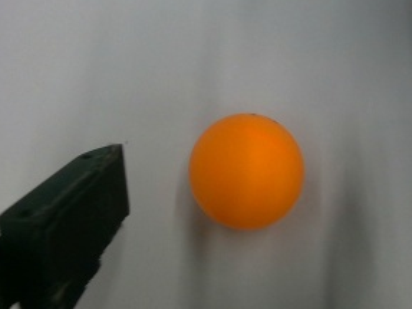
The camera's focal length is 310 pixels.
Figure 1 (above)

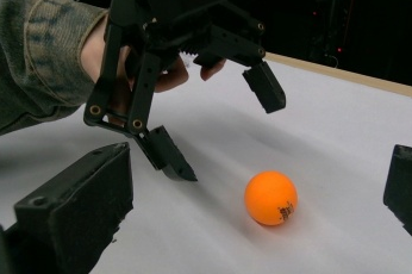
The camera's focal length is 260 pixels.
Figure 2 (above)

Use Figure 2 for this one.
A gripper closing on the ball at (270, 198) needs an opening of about 38 mm.
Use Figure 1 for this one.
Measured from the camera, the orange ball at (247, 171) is 96 mm away.
